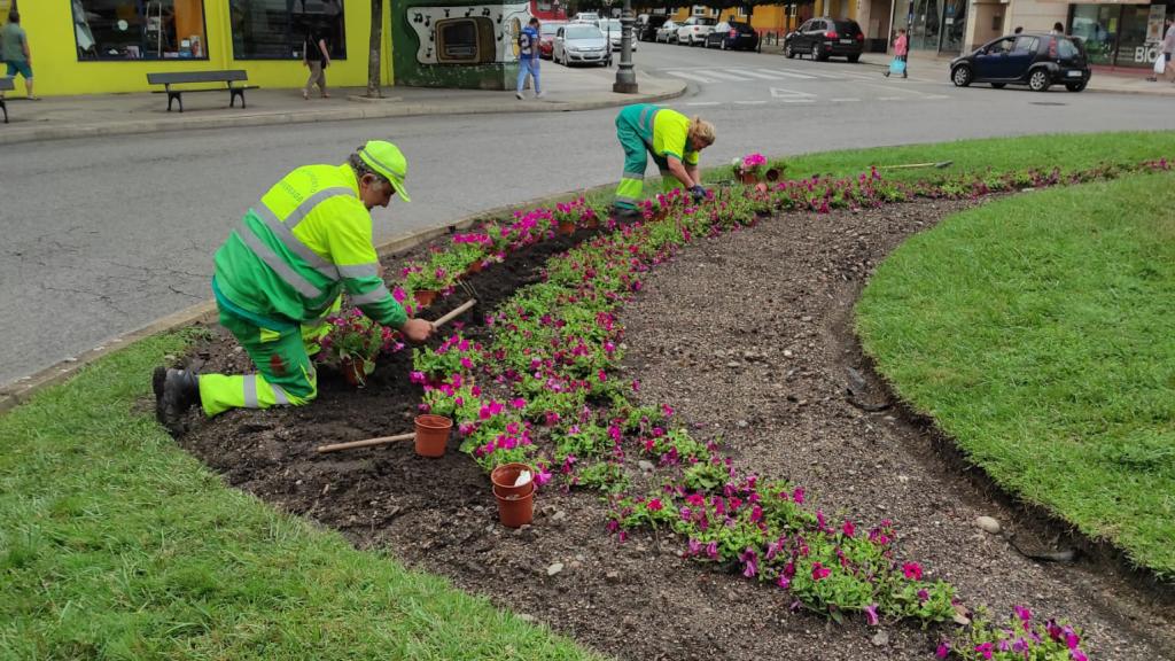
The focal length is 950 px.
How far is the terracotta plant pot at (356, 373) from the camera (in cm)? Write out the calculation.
Endpoints: (340, 368), (374, 368)
Real span ≈ 17.8 cm
Span in the image = 374 - 340 = 34 px
Depth = focal length · real span / span in the image = 950 · 17.8 / 34 = 497.4 cm
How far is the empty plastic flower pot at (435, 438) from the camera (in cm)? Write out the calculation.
Endpoints: (432, 414), (432, 458)
Real span ≈ 19.1 cm
Span in the image = 458 - 414 = 44 px
Depth = focal length · real span / span in the image = 950 · 19.1 / 44 = 412.4 cm
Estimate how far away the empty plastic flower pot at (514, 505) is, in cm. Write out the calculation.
Endpoints: (514, 487), (514, 528)
Real span ≈ 15.6 cm
Span in the image = 528 - 487 = 41 px
Depth = focal length · real span / span in the image = 950 · 15.6 / 41 = 361.5 cm
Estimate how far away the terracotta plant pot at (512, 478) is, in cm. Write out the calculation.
Endpoints: (490, 480), (535, 480)
Real span ≈ 17.9 cm
Span in the image = 535 - 490 = 45 px
Depth = focal length · real span / span in the image = 950 · 17.9 / 45 = 377.9 cm
